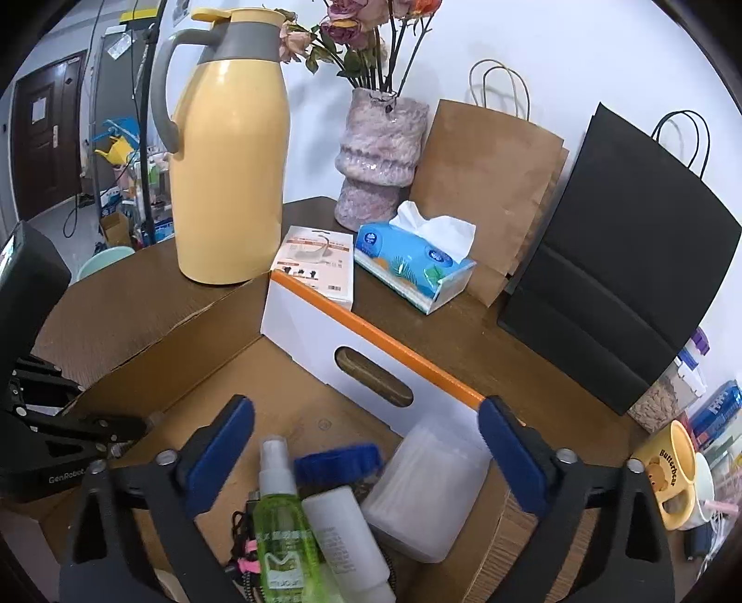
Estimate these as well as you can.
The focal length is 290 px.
Q1. Assuming the lens faces south, is the green bottle seen at (287, 549) east or west of the tissue pack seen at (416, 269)?
A1. east

Q2. For a time-of-flight sensor at the lens, would the tissue pack or the green bottle seen at (287, 549) return its echo later? Answer the tissue pack or the green bottle seen at (287, 549).
A2. the tissue pack

Q3. Pulled directly away from the camera, would the green bottle seen at (287, 549) lead the way ahead of the tissue pack?
A3. no

Q4. If someone behind the camera can't find the green bottle seen at (287, 549), should I say check to the right or left of the tissue pack?
A4. left

